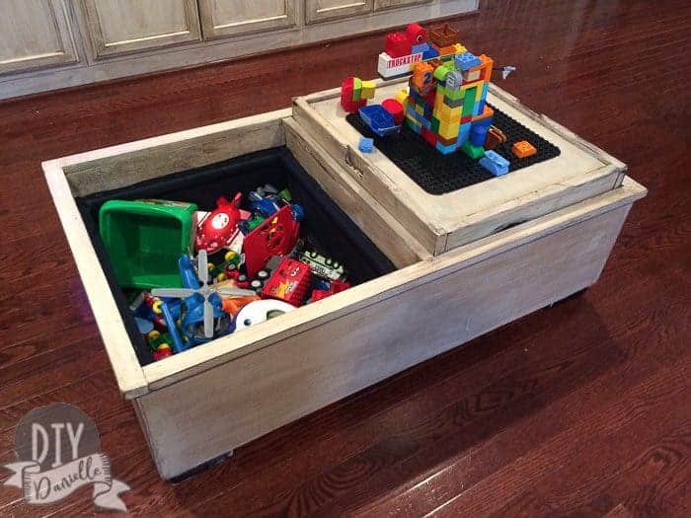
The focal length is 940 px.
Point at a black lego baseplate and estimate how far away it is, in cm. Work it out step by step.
Location: (458, 162)
Endpoints: (361, 134), (559, 154)
Apparent span = √((559 − 361)² + (154 − 134)²) = 199 px
True span ≈ 39.5 cm
Distance = focal length × true span ÷ apparent span = 940 × 39.5 ÷ 199 = 186.6 cm
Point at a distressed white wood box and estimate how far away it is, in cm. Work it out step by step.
Location: (379, 314)
Endpoints: (103, 338), (641, 190)
Apparent span = √((641 − 103)² + (338 − 190)²) = 558 px
True span ≈ 106.1 cm
Distance = focal length × true span ÷ apparent span = 940 × 106.1 ÷ 558 = 178.7 cm
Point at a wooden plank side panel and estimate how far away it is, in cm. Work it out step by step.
Location: (366, 346)
Endpoints: (153, 441), (627, 212)
Apparent span = √((627 − 153)² + (441 − 212)²) = 526 px
True span ≈ 98.2 cm
Distance = focal length × true span ÷ apparent span = 940 × 98.2 ÷ 526 = 175.5 cm
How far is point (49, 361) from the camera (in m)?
1.937
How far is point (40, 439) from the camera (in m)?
1.803
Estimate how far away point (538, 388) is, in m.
1.941
